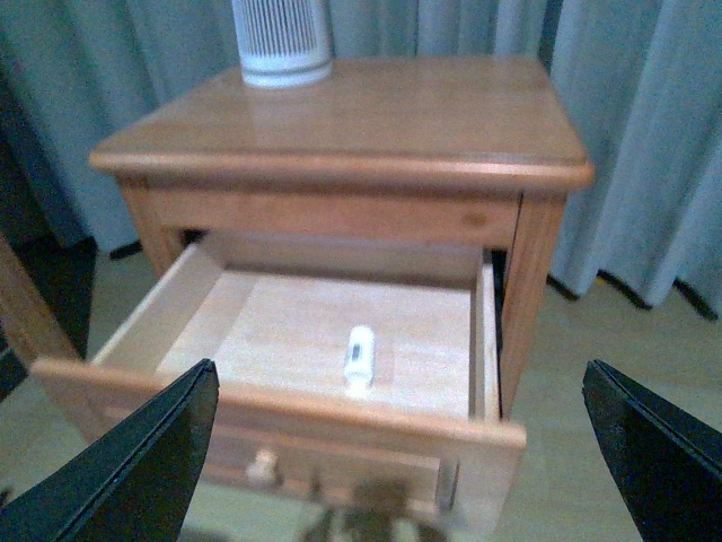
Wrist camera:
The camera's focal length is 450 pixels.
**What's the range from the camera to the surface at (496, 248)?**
Roughly 44.4 centimetres.

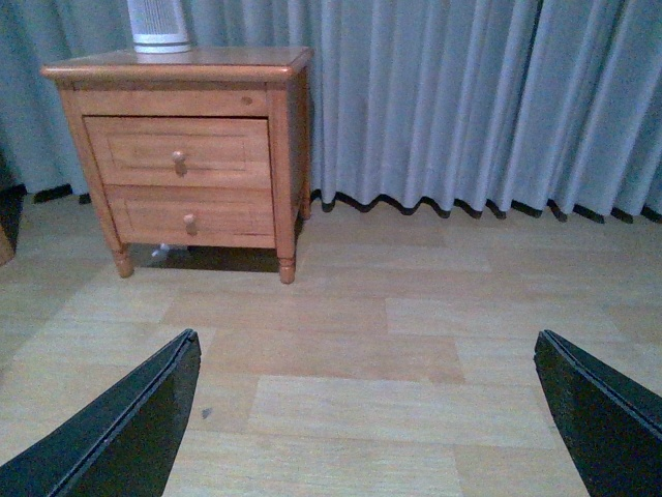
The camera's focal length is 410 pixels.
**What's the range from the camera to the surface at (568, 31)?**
Roughly 101.9 centimetres.

